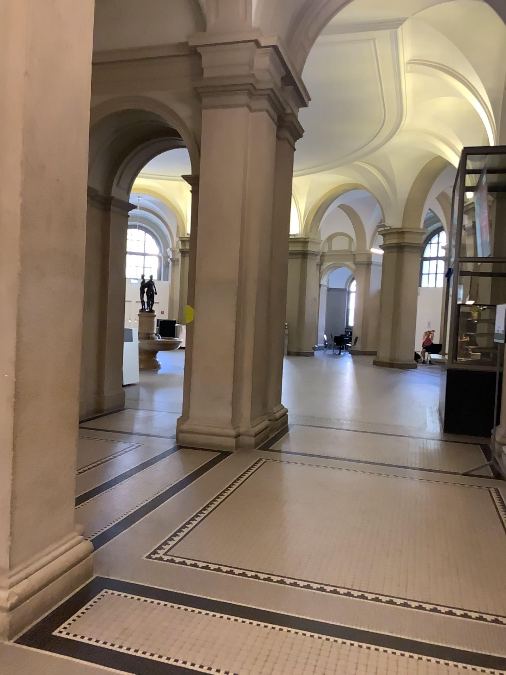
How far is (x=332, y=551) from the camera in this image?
3762 mm

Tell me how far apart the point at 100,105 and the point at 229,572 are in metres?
2.90

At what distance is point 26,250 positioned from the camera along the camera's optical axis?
8.91ft

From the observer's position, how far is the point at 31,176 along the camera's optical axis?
278cm

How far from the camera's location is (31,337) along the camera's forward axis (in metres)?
2.75

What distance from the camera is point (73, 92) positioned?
292cm

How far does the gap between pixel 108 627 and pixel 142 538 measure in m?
1.08

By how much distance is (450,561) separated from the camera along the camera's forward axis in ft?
12.2

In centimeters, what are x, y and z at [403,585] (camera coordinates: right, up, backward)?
(90, -152, -334)

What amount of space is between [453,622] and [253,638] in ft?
3.56

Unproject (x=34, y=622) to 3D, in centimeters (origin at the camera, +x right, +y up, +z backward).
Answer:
(-106, -142, -273)

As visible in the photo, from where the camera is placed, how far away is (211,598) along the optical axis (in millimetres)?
3066

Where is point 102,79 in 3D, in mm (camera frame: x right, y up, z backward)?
(-873, 1469, -3287)

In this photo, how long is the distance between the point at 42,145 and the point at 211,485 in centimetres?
322

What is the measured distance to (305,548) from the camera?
12.4ft

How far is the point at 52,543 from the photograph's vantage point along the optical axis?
2.99 m
